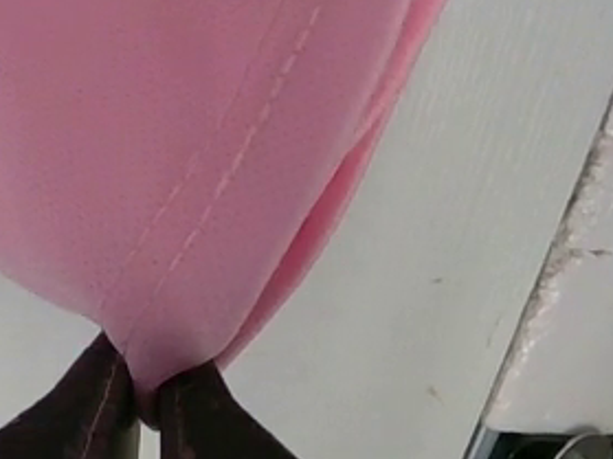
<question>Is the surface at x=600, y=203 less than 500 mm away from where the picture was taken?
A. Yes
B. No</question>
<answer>A</answer>
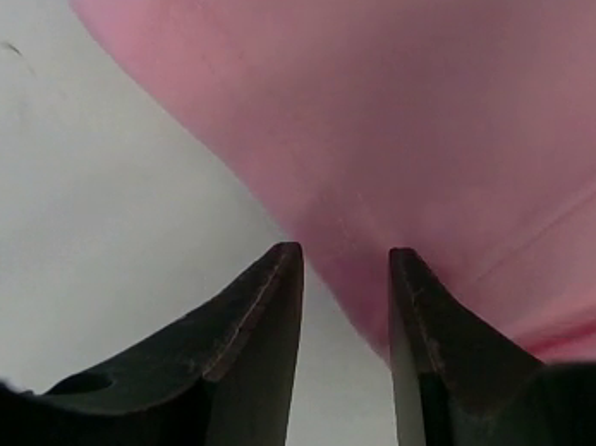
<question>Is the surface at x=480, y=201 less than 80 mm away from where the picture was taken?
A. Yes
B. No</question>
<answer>B</answer>
